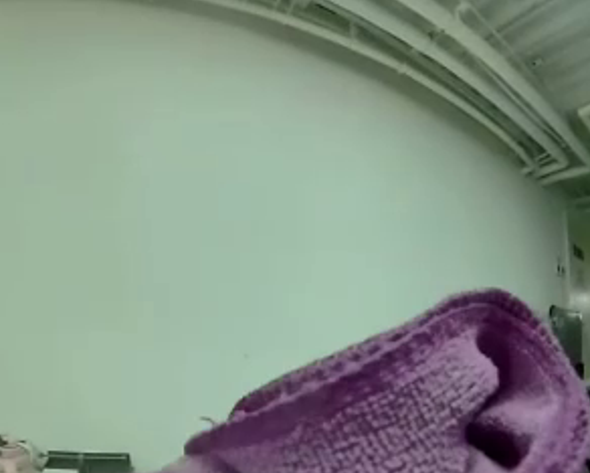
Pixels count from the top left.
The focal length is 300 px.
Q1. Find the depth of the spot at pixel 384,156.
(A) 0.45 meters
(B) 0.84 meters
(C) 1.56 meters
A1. C

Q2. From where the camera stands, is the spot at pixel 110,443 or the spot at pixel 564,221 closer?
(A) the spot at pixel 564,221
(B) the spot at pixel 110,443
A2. B

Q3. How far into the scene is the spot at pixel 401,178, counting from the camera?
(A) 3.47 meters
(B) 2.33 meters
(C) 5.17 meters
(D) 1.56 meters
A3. D

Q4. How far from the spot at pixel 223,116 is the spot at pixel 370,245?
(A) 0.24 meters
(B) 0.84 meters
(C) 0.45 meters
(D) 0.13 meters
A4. B

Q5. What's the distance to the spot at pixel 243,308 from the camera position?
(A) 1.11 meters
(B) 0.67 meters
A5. A

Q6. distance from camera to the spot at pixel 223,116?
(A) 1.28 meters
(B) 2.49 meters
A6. A

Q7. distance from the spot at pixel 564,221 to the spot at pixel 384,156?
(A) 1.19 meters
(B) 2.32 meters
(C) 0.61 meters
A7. B

